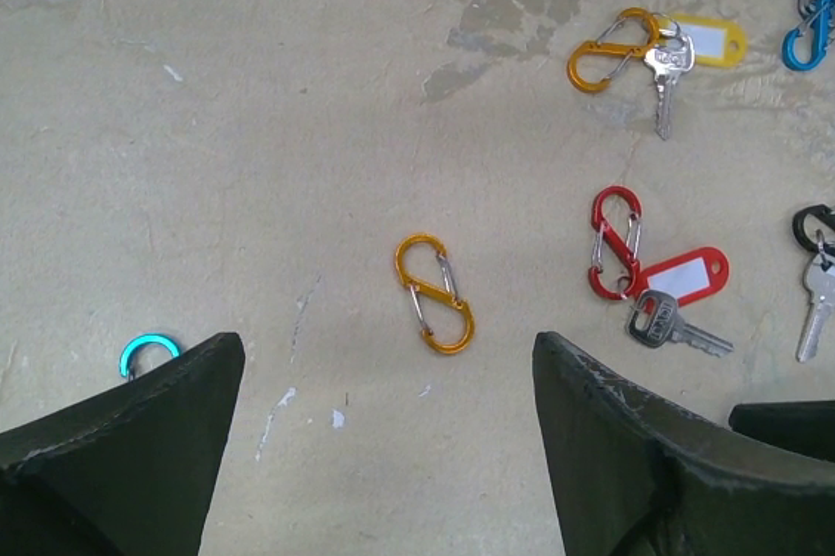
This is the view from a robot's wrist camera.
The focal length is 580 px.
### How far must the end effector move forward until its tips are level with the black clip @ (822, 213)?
115 millimeters or so.

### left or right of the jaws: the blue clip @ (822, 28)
Right!

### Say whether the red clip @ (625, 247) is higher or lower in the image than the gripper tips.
The red clip @ (625, 247) is higher in the image.

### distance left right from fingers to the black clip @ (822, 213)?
Roughly 204 millimeters to the right.

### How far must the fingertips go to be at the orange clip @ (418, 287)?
It measures 91 millimeters.

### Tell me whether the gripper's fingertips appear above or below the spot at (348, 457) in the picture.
The gripper's fingertips appear above the spot at (348, 457) in the picture.

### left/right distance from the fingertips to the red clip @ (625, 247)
Approximately 101 millimeters to the right.

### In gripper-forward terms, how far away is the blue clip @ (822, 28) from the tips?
Something like 190 millimeters.

